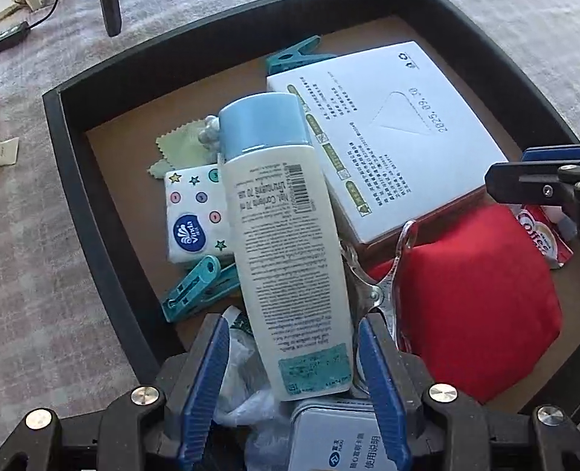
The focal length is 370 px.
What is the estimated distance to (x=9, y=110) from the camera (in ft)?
0.780

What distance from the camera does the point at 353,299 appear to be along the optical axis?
0.168 m

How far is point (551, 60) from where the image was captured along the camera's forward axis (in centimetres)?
30.2

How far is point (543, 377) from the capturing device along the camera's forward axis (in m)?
0.194

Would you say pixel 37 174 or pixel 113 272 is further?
pixel 37 174

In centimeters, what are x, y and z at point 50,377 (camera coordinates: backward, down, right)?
(-17.8, 8.7, -14.4)

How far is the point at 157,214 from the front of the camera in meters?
0.214

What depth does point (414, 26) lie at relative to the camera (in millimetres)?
284

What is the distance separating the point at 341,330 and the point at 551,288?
13.6cm

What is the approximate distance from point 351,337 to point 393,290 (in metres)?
0.029

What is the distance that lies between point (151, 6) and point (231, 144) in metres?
0.236

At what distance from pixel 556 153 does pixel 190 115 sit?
22.5cm

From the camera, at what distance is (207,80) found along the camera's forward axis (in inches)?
9.85

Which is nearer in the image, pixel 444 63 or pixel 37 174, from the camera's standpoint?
pixel 37 174

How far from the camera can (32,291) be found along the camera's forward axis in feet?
0.637

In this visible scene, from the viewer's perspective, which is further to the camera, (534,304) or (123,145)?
(123,145)

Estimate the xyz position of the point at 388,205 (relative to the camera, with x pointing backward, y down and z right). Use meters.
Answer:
(-0.185, -0.015, 0.051)

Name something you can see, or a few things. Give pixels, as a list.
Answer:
- black rectangular tray (107, 202)
